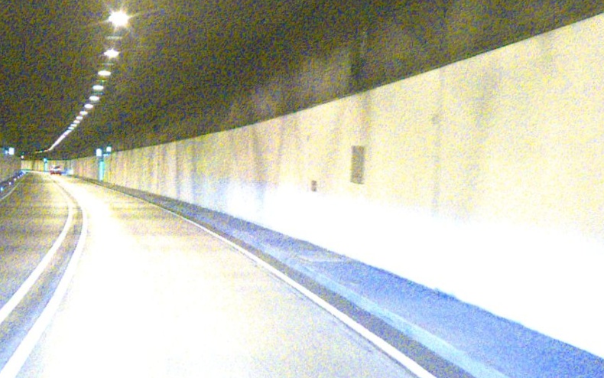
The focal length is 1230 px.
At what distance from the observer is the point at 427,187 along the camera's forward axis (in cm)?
1593

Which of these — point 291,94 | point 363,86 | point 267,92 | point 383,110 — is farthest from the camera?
point 267,92

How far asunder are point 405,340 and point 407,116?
5839 millimetres

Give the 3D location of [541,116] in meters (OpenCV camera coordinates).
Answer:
(2.21, -0.64, 11.63)

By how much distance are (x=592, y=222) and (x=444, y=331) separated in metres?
1.81

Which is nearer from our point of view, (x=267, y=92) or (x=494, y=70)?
(x=494, y=70)

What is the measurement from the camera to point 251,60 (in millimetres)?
35167

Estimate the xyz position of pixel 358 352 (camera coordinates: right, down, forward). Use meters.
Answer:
(0.48, 1.34, 10.73)

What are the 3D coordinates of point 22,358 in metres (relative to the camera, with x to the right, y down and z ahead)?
(-2.24, 1.29, 9.77)

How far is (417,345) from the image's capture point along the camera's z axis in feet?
37.0

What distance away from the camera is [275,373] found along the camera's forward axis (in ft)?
31.0

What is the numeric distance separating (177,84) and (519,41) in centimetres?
3961

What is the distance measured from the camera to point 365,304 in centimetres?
1409

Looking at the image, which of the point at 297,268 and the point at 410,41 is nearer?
the point at 410,41

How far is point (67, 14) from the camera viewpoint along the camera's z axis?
28389 mm

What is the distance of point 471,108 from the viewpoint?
14.1 metres

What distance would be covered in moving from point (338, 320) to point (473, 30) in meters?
3.53

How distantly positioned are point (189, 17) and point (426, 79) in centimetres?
1324

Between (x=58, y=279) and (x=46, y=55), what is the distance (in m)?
22.3

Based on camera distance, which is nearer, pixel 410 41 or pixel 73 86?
pixel 410 41

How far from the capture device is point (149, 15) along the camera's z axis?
2680 cm

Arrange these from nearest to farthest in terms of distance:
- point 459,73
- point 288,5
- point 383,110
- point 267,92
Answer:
point 459,73 < point 383,110 < point 288,5 < point 267,92

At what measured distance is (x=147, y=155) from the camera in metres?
74.6
